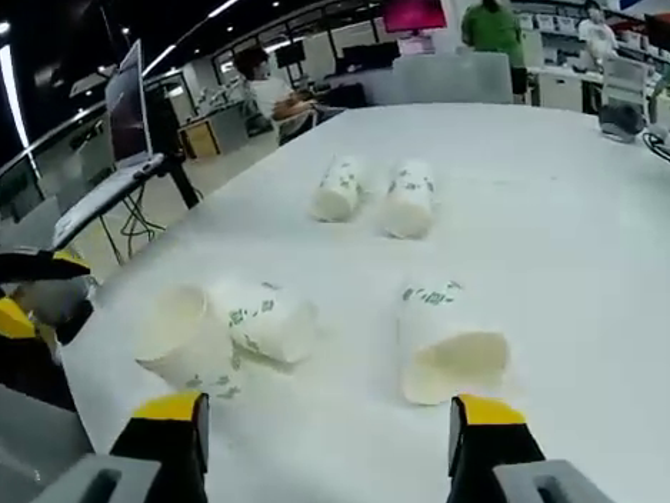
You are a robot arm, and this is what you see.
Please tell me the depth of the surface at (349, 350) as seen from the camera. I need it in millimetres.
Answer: 247 millimeters
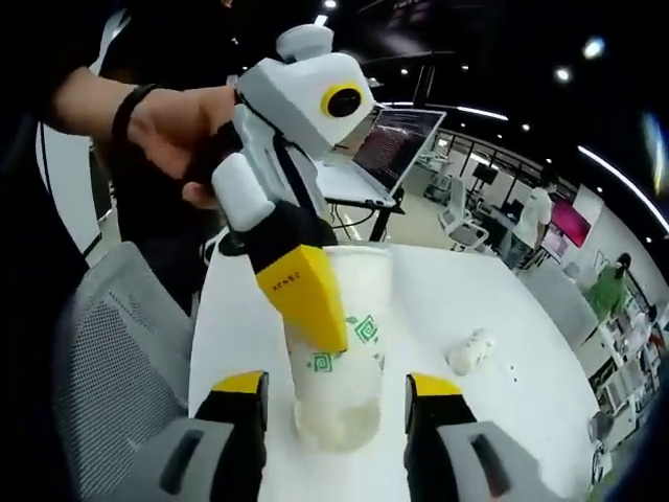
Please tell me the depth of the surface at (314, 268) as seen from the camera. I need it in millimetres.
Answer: 84 millimeters
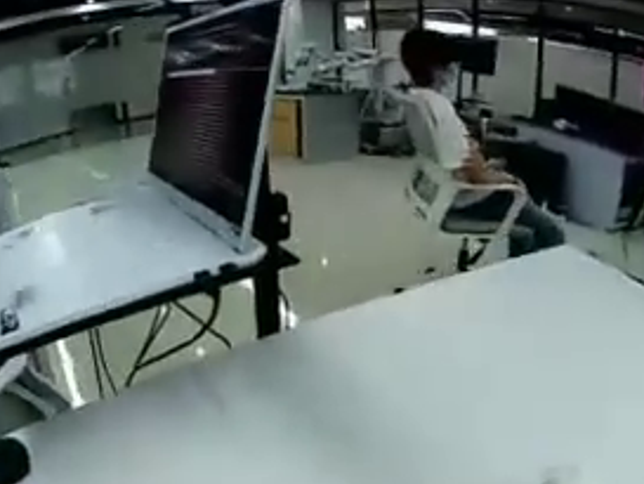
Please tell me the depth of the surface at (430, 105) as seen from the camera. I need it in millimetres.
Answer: 1885 millimeters
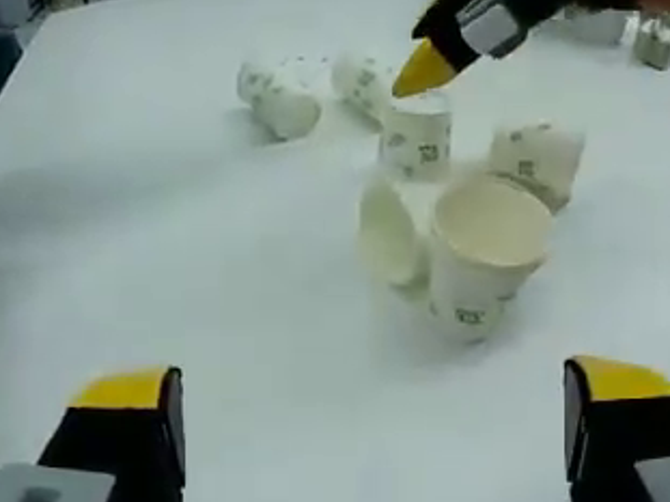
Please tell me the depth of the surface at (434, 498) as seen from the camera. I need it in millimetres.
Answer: 230 millimeters
